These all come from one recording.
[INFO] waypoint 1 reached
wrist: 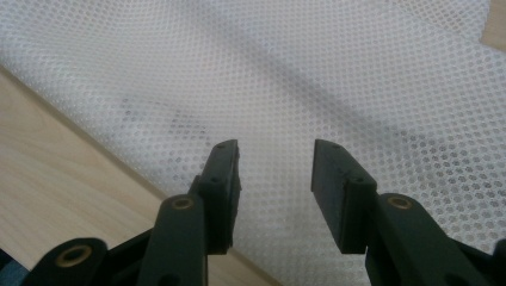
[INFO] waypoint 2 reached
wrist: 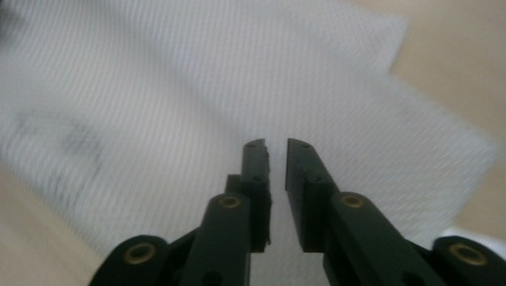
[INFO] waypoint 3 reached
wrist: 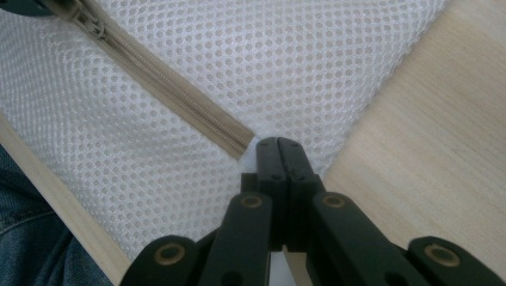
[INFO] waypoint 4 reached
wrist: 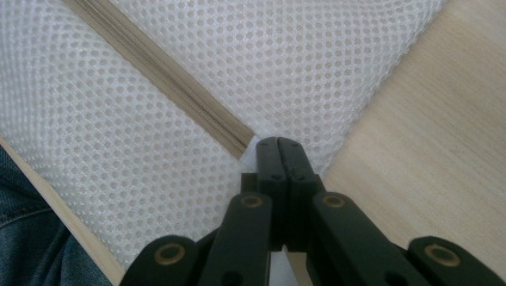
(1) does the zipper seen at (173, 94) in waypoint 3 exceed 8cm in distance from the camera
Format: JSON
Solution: {"estimate": true}
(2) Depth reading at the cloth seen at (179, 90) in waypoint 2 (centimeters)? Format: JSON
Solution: {"estimate_cm": 16.8}
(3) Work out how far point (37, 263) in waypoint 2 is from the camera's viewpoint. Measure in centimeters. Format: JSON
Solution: {"estimate_cm": 14.3}
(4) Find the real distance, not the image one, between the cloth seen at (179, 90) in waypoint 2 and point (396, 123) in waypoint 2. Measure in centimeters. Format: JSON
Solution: {"estimate_cm": 13.6}
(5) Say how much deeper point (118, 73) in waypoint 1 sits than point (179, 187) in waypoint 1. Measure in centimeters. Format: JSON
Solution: {"estimate_cm": 3.1}
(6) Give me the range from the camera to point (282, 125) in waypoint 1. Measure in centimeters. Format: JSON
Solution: {"estimate_cm": 17.8}
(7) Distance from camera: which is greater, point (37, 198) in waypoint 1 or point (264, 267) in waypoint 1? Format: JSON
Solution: {"estimate": "point (37, 198) in waypoint 1"}
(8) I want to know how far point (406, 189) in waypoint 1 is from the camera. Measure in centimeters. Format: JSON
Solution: {"estimate_cm": 15.8}
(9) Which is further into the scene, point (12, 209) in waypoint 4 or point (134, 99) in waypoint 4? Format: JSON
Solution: {"estimate": "point (12, 209) in waypoint 4"}
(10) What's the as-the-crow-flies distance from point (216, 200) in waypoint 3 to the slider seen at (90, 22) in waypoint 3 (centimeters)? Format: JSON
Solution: {"estimate_cm": 10.4}
